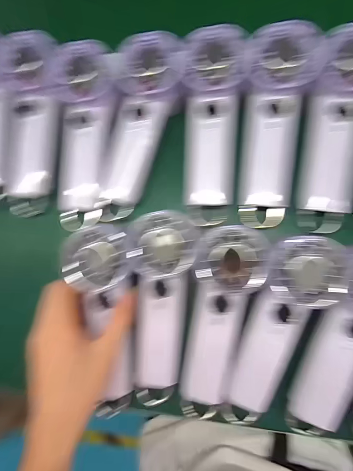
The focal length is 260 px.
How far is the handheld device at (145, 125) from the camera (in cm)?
28.2
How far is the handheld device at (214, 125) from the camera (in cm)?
26.9
